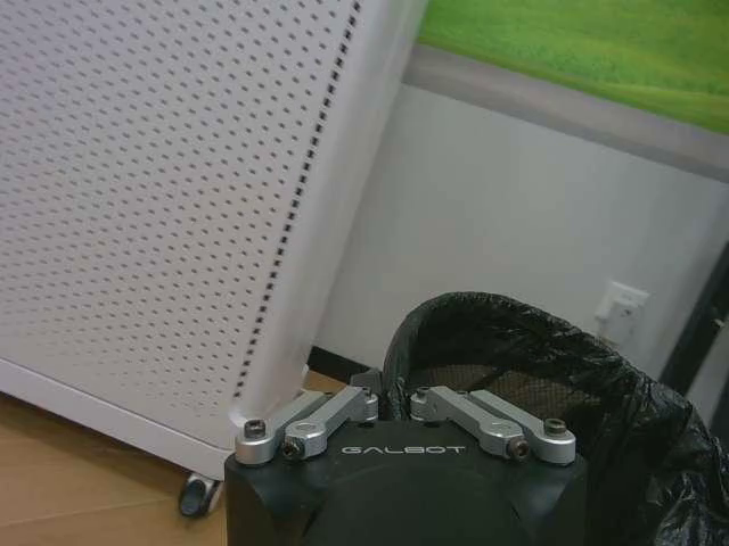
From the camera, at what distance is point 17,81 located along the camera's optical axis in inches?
19.93

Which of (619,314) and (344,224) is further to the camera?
(619,314)

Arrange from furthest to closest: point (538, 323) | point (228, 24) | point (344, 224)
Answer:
point (344, 224)
point (228, 24)
point (538, 323)

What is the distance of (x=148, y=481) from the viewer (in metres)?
0.58

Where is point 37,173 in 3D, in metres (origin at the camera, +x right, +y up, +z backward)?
(-0.384, 0.124, -0.519)

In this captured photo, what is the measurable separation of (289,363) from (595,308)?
67.9 centimetres

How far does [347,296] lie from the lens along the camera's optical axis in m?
1.04

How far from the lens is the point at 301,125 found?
1.546 feet

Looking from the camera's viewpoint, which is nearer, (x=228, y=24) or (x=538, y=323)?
(x=538, y=323)

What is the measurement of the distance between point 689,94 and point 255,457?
107.9 centimetres

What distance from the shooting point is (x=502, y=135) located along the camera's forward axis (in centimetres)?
93.9

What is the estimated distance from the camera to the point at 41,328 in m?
0.55

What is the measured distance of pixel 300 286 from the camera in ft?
1.76

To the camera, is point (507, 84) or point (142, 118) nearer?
point (142, 118)

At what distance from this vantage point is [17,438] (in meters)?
0.58

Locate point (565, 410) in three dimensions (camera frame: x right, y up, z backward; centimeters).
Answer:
(13.1, -8.6, -29.4)

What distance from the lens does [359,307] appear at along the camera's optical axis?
1042mm

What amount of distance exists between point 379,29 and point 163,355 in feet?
1.46

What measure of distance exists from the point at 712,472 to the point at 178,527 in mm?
541

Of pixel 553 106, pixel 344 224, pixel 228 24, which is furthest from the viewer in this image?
pixel 553 106

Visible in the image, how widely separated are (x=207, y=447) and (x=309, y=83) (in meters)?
0.44

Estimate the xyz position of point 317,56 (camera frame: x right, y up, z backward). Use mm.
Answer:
(-50, 229, -459)

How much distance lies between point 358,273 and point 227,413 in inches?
21.55
